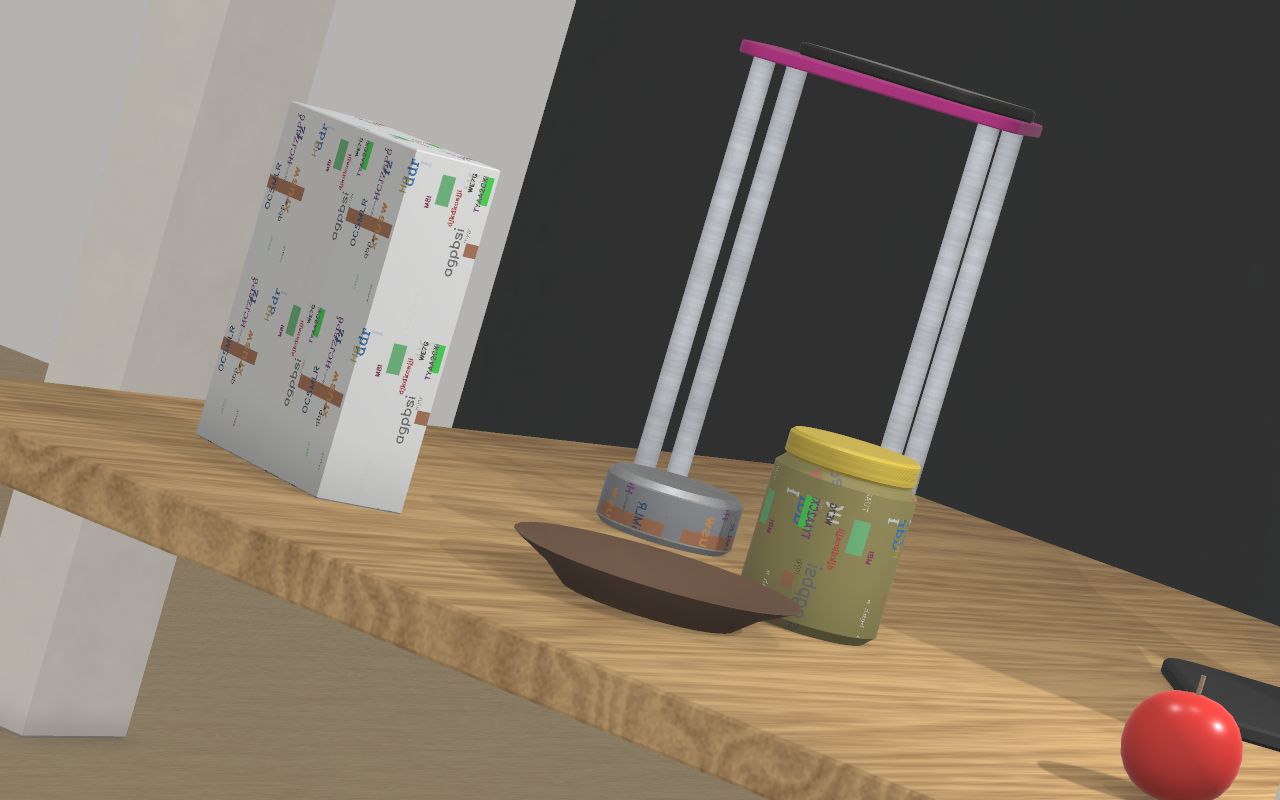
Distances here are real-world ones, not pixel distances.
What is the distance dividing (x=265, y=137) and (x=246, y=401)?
8.699 feet

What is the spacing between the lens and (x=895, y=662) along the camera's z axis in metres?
2.506

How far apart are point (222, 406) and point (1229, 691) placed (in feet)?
2.078

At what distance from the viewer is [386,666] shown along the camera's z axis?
628.6cm

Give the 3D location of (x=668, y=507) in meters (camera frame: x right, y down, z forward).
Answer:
(0.017, 0.064, 2.699)

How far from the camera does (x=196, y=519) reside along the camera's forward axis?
2335 millimetres

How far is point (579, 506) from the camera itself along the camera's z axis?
2772 mm

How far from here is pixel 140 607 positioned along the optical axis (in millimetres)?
5247

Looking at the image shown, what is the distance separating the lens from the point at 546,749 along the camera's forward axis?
6019 millimetres

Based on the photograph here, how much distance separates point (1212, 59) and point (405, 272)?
393.6cm

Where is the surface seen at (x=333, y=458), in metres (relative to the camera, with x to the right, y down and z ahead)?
(-0.167, 0.032, 2.478)

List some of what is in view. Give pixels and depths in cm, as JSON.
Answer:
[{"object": "phone", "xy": [917, 82], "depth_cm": 277.3}, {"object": "box", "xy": [347, 307], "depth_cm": 248.6}]

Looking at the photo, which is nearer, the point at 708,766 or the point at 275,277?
the point at 708,766

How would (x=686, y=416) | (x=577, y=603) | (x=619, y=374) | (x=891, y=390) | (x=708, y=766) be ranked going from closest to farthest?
(x=708, y=766) → (x=577, y=603) → (x=686, y=416) → (x=891, y=390) → (x=619, y=374)

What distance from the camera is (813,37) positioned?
7.073 m

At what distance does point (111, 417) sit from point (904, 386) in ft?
1.648

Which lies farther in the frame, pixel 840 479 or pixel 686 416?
pixel 686 416

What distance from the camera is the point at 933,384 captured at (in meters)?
2.873
